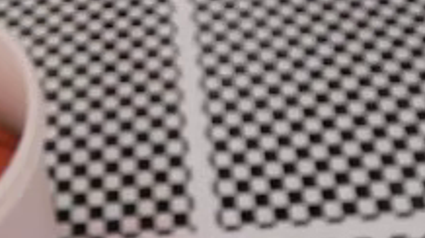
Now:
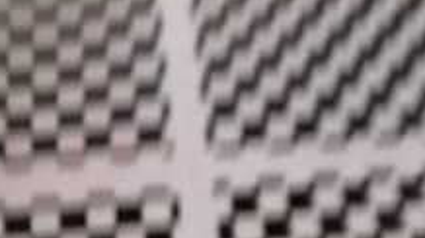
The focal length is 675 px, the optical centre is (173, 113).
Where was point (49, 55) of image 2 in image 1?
[113, 166]
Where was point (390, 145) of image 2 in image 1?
[339, 224]
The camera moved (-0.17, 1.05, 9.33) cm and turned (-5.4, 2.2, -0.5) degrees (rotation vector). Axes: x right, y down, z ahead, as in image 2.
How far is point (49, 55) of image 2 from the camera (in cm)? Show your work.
Match in image 1: (113, 166)
Lens distortion: small
Without the rotation = (113, 166) rotated by (5.4, -2.2, 0.5) degrees = (87, 102)
Shift in y = 102 - 55 = 47 px
Pixels from centre = 102 - 113 = -11 px
Depth = (focal length × move down - pixels from centre × move ahead) / shift = (675 × 1.05 - (-11) × 9.33) / 47 = (708.75 - (-102.63)) / 47 = 811.38 / 47 = 17.3 cm
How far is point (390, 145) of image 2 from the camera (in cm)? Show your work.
Match in image 1: (339, 224)
Lens distortion: small
Without the rotation = (339, 224) rotated by (5.4, -2.2, 0.5) degrees = (309, 160)
Shift in x = 309 - 390 = -81 px
Pixels from centre = 309 - 173 = 136 px
Depth = (focal length × move right - pixels from centre × move ahead) / shift = (675 × (-0.17) - 136 × 9.33) / (-81) = (-114.75 - 1268.88) / (-81) = -1383.63 / (-81) = 17.1 cm
